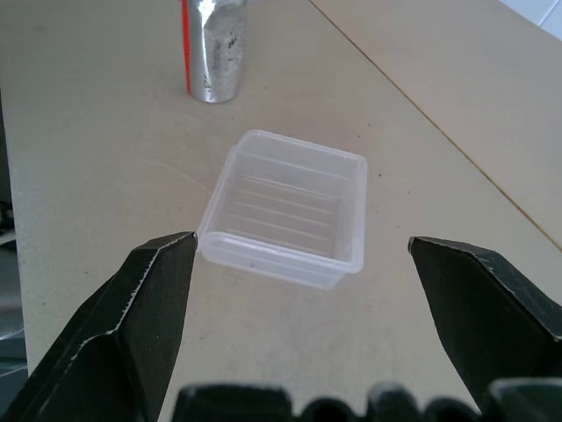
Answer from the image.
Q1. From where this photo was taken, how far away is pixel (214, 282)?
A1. 23.6 cm

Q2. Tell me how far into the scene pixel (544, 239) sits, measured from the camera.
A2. 30.6 cm

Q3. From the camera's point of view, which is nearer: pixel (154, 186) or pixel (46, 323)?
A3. pixel (46, 323)

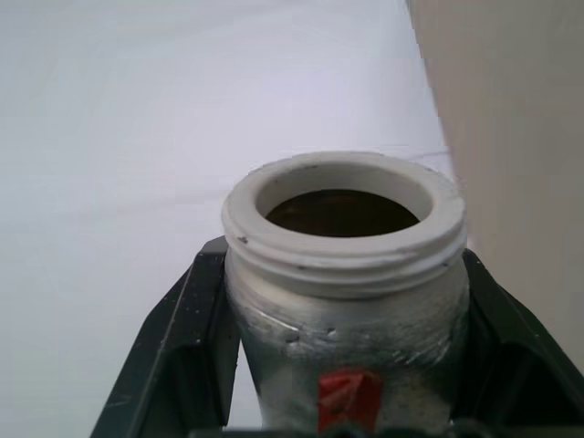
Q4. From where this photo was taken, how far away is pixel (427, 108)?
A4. 63.1 cm

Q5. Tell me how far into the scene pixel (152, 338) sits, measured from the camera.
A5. 6.0 cm

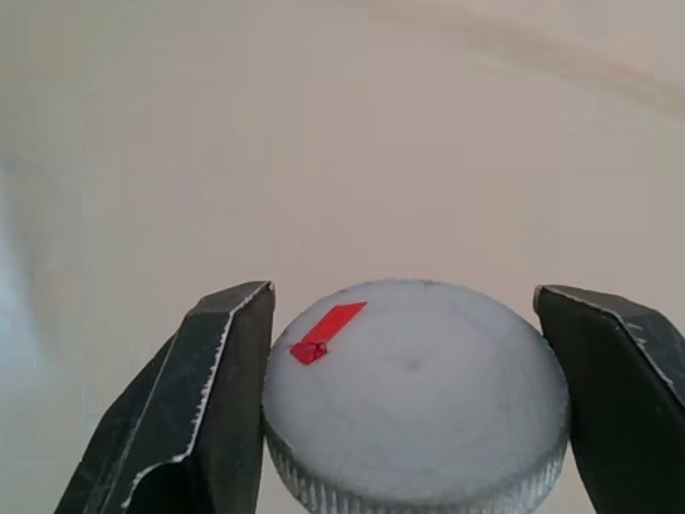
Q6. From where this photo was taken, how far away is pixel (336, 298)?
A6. 10.2 cm

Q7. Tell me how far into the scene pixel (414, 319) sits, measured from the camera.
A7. 9.6 cm

